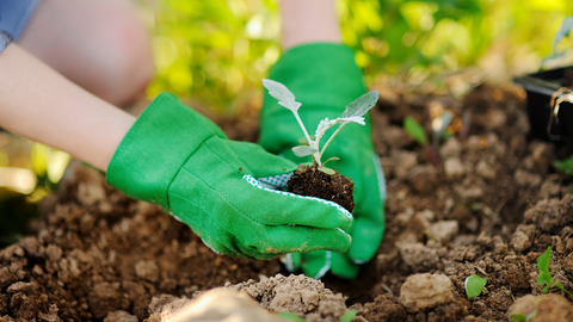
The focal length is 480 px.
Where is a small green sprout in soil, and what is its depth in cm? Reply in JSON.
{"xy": [324, 124], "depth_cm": 40.0}
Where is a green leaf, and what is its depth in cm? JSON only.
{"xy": [282, 94], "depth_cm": 40.5}
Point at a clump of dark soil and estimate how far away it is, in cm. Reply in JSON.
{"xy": [322, 185], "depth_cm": 40.7}
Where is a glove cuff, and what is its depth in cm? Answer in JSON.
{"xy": [158, 148], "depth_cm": 42.7}
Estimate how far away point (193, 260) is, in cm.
50.7
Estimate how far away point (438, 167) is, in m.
0.600
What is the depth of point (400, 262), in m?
0.488
